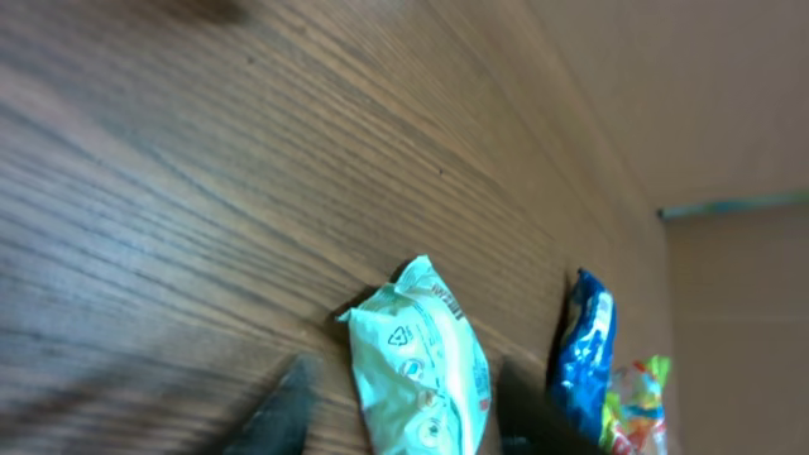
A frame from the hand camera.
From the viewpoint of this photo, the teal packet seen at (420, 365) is 0.191 metres away.
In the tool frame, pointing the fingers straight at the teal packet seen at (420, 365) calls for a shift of 0.009 metres to the right and 0.067 metres down.
